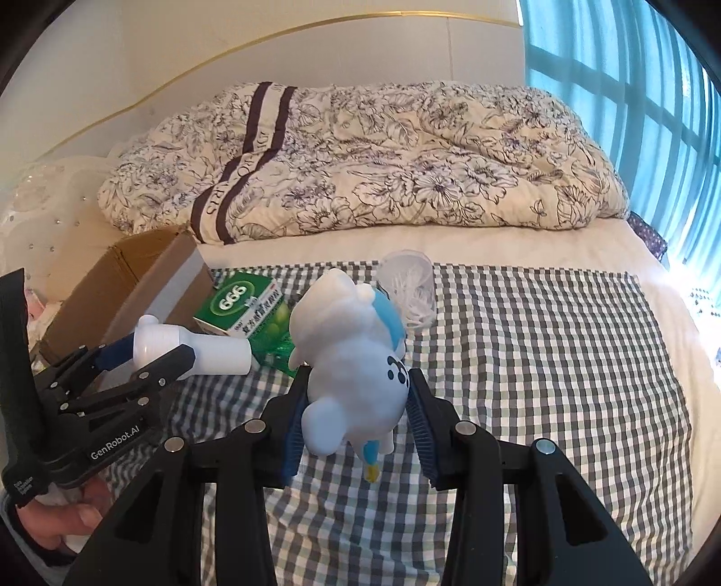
Prompt: At what distance from the camera does pixel x=148, y=428 appear in meters? Return JSON.
Response: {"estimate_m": 0.102}

Prompt: Estimate how far from the lens pixel x=140, y=399 is. (Unit: meters) Return JSON.
Response: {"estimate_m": 0.104}

Prompt: distance from camera to pixel x=425, y=112 in meters? Return JSON.
Response: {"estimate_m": 0.608}

Prompt: is pixel x=358, y=459 further away than 0.4 m from cam
Return JSON.
Response: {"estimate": false}

Prompt: Depth reading at pixel x=370, y=86 in meters? Return JSON.
Response: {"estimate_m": 0.705}

Prompt: Now determine: pixel x=267, y=73 or pixel x=349, y=189, which is farther from the camera? Return JSON.
Response: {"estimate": "pixel x=267, y=73"}

Prompt: Give an estimate of the distance between pixel x=349, y=189 and pixel x=140, y=399. (Unit: meters) Return JSON.
Response: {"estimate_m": 0.476}

Prompt: Length of the straight line joining pixel x=267, y=73 and pixel x=370, y=86 in meters? Return JSON.
Response: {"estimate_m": 0.598}

